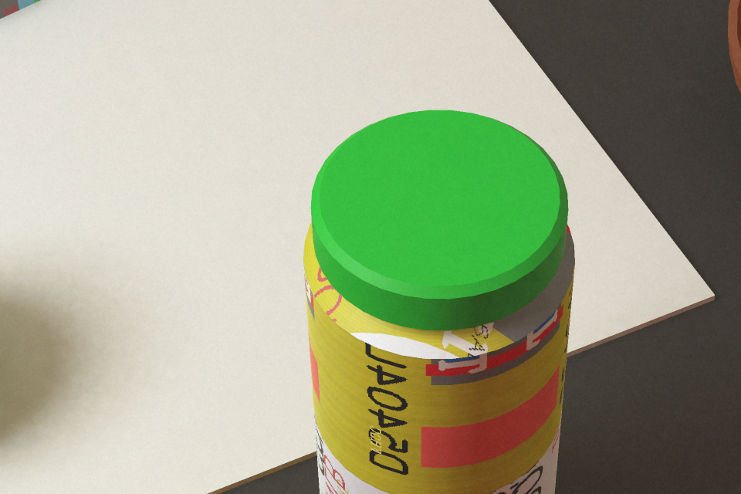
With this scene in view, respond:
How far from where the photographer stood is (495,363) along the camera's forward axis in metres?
0.443

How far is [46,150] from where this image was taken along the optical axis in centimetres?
66.8

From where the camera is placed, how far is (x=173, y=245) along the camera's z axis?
0.638m

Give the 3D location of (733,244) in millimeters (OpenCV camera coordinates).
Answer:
(118, -1, 637)

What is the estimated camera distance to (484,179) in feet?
1.466

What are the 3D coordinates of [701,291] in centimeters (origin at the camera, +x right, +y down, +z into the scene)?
(10.5, 1.4, 62.1)

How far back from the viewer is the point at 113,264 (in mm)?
633

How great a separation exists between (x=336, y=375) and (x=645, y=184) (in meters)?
0.224

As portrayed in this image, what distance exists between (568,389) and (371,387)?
15.8 cm

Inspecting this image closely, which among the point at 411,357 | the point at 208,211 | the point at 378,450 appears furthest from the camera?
the point at 208,211

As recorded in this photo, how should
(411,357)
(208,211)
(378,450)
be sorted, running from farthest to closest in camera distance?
(208,211)
(378,450)
(411,357)

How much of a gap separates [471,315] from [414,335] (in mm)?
15

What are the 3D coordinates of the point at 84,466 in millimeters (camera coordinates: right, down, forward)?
(-85, 65, 581)

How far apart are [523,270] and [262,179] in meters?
0.239

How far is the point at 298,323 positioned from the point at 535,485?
141 mm

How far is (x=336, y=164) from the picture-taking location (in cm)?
45.1

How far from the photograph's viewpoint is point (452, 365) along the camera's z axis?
440 millimetres

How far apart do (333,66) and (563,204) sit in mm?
263

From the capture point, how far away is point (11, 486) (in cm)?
57.6

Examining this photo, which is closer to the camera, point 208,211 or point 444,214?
point 444,214

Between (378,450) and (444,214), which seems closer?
(444,214)

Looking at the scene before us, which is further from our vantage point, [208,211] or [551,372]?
[208,211]

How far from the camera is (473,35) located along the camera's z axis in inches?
27.64
